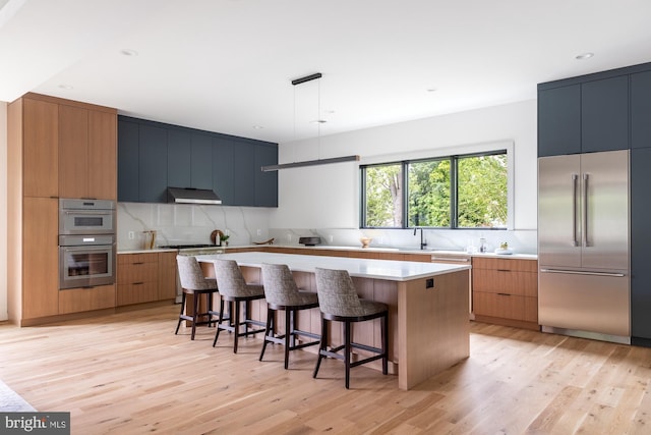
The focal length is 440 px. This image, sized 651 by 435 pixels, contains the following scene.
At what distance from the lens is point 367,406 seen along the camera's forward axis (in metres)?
2.92

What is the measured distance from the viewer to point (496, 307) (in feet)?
17.2

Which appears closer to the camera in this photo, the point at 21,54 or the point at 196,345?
the point at 21,54

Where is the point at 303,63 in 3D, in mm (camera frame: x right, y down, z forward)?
(-212, -1486, 4246)

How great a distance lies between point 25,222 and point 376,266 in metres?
4.13

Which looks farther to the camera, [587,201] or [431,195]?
[431,195]

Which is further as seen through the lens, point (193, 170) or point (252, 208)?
point (252, 208)

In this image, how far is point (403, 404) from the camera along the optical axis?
9.66 feet

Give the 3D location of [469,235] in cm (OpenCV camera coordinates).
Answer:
(200, 25, 611)

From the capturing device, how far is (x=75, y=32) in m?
3.21

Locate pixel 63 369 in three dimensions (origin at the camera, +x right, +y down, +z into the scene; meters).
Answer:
(-2.18, 1.26, 3.66)

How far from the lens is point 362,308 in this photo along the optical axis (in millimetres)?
3314

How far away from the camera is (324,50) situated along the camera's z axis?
3.91 m

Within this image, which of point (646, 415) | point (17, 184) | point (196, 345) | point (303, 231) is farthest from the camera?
point (303, 231)

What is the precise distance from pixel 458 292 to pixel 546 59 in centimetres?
236

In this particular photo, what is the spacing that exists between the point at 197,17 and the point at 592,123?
3.96m

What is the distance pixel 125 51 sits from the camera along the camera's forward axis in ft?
12.7

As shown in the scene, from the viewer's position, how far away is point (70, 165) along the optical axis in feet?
17.9

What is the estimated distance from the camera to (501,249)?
5473 millimetres

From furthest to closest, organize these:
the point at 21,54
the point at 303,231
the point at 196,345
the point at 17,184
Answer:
the point at 303,231
the point at 17,184
the point at 196,345
the point at 21,54

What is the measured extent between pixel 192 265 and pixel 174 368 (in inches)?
45.9

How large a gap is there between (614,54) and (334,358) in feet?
12.2

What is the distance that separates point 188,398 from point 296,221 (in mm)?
5353
